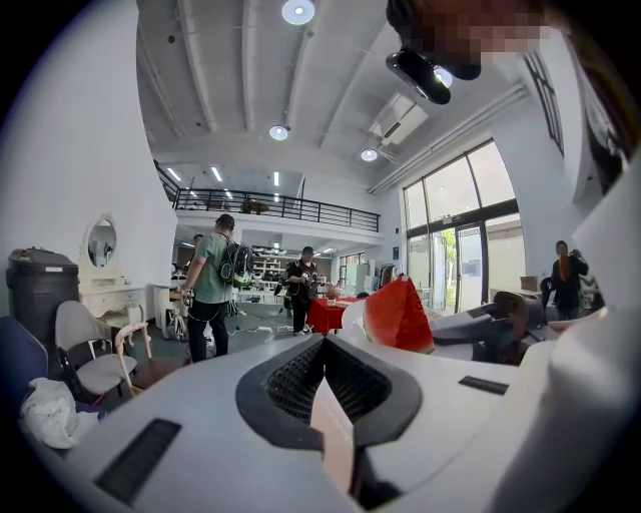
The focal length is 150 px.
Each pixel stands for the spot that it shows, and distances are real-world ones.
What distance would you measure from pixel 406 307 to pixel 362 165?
7100 mm

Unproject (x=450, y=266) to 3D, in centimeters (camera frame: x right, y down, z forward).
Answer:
(361.9, 19.4, 353.5)

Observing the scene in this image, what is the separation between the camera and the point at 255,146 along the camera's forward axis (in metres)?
4.739

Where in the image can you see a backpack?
(238,263)

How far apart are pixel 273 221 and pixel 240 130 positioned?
3.928 m

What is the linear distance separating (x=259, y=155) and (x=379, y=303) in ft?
21.630

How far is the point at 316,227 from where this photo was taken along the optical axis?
5.000 m

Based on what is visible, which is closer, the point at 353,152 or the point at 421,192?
the point at 421,192

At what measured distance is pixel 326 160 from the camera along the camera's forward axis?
5415mm

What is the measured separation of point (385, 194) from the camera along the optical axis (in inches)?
220.83

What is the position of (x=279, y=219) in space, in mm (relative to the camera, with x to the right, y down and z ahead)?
(-1340, -1256, 4675)

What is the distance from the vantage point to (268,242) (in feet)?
19.144

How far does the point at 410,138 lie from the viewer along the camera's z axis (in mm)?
3849

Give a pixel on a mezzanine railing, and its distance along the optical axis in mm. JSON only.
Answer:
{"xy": [274, 205], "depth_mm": 5104}

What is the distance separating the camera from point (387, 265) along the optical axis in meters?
5.172

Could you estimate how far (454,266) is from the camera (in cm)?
334.8

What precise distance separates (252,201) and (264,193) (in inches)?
19.94

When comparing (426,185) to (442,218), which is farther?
(426,185)

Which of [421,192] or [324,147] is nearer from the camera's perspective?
[421,192]
